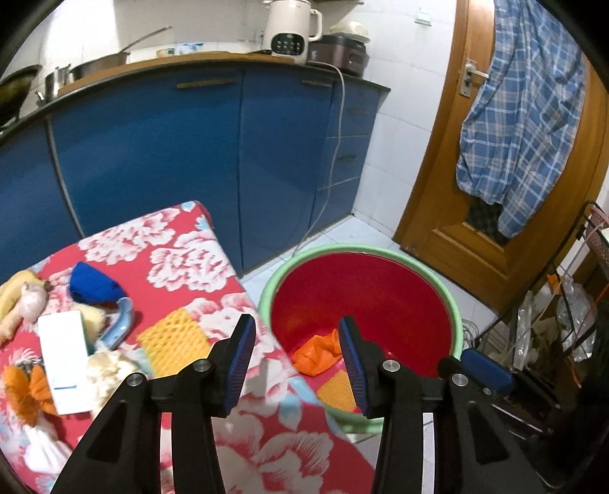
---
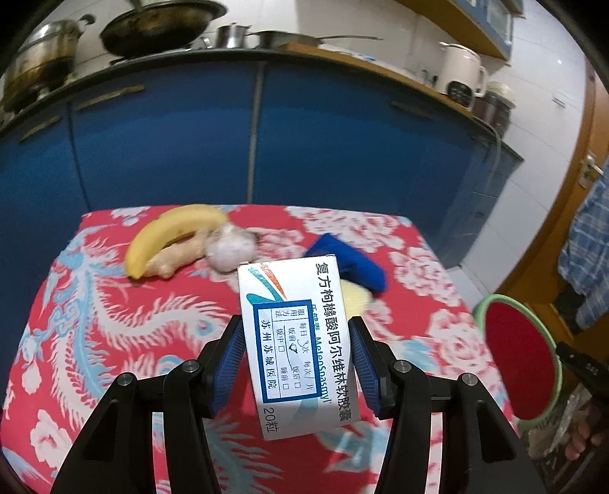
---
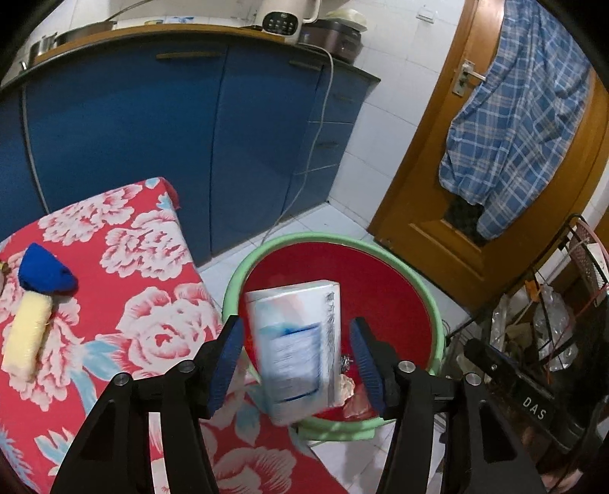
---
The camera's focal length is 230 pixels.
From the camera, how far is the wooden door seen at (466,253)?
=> About 91.1 centimetres.
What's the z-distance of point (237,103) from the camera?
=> About 50.7 centimetres.
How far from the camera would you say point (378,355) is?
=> About 8.4 centimetres.
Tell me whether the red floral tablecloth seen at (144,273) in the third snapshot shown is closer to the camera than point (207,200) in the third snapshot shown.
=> Yes.
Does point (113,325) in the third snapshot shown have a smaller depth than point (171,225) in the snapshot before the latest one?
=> Yes.
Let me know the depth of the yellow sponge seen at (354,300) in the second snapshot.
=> About 20.7 centimetres.
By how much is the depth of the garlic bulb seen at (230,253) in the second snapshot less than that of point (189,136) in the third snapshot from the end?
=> 23.1 centimetres.
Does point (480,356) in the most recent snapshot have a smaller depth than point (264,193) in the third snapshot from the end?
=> Yes.
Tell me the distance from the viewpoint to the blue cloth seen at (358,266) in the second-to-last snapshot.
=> About 21.1 centimetres.
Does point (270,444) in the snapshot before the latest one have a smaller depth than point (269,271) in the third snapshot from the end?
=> Yes.
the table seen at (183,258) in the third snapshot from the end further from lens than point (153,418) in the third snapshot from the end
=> Yes.
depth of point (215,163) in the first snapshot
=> About 55.7 centimetres.
